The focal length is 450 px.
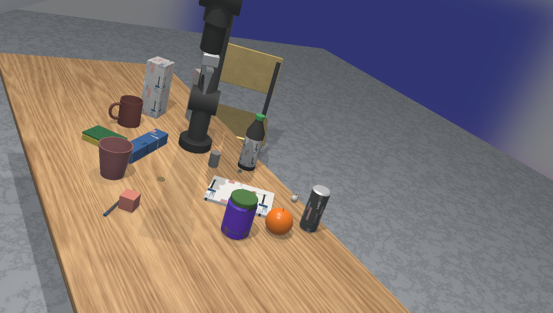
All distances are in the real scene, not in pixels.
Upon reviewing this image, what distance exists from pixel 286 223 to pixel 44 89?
104.4 centimetres

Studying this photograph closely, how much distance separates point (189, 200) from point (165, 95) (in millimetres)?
555

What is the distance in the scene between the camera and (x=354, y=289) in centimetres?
111.9

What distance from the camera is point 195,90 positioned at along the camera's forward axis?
1.431 m

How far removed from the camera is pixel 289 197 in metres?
1.420

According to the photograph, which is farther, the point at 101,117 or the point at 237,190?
the point at 101,117

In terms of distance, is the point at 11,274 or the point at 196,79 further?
the point at 11,274

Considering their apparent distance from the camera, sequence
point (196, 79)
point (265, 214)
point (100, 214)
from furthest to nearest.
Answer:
point (196, 79)
point (265, 214)
point (100, 214)

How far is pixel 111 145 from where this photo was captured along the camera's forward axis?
1263 mm

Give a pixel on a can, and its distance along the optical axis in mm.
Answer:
(314,208), 1242 mm

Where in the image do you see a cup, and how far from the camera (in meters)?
(114, 160), 1.202 meters

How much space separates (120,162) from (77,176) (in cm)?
12.0

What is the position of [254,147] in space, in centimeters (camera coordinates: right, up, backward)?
(-7.1, 2.9, -146.0)

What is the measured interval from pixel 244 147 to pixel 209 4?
57.1 cm

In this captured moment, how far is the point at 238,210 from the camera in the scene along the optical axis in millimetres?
1115

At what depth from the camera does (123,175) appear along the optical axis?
4.145 feet

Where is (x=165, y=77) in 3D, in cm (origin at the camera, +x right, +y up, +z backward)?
(-39.3, 27.9, -160.1)

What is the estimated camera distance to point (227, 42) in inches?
55.61

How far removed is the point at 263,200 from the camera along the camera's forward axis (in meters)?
1.345

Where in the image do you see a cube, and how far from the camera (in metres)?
[129, 200], 1.126 metres

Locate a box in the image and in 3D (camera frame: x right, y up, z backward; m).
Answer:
[147,144], at (-0.397, 0.037, -1.388)
